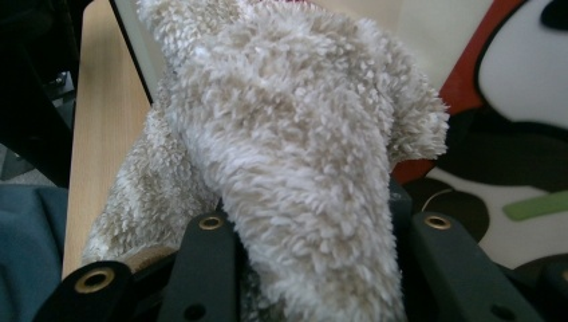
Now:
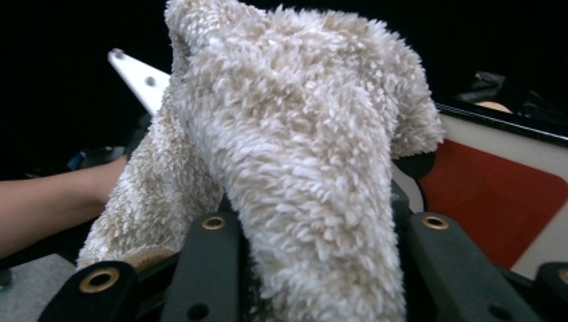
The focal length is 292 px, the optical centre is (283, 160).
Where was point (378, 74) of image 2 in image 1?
moved
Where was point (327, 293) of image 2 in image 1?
moved
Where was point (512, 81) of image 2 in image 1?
out of view
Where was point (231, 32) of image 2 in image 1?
moved
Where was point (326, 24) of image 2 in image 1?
moved
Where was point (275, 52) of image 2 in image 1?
moved
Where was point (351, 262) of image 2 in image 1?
moved
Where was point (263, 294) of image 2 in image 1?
moved
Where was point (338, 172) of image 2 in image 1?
moved
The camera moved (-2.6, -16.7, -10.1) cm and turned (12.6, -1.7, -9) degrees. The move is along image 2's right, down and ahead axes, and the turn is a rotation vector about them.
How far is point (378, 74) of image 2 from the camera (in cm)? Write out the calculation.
Same point in image 1: it moved, so can't triangulate
Estimated depth ≈ 8.3 cm
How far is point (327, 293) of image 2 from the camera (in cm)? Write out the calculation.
Same point in image 1: it moved, so can't triangulate
Estimated depth ≈ 6.0 cm
